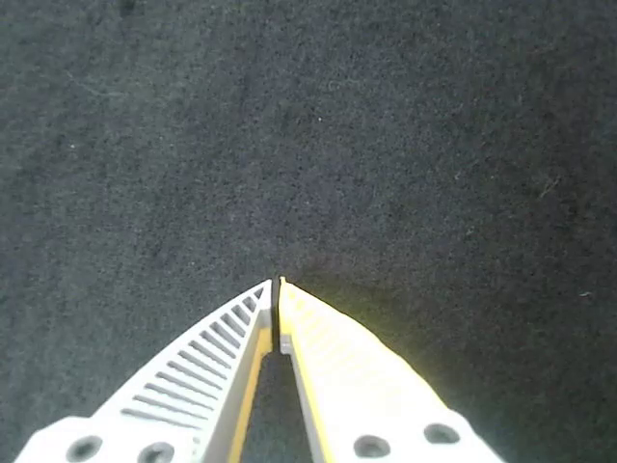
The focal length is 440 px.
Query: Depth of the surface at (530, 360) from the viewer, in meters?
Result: Around 0.131 m.
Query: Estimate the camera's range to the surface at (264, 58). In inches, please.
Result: Approximately 5.5 in.
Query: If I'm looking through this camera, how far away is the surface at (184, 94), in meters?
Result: The surface at (184, 94) sits about 0.140 m away.
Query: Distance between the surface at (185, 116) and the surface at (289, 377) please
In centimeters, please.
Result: Roughly 8.7 cm in a straight line.
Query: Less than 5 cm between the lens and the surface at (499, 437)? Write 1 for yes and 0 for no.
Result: 0
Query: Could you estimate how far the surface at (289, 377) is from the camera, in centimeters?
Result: It's about 13.1 cm away.
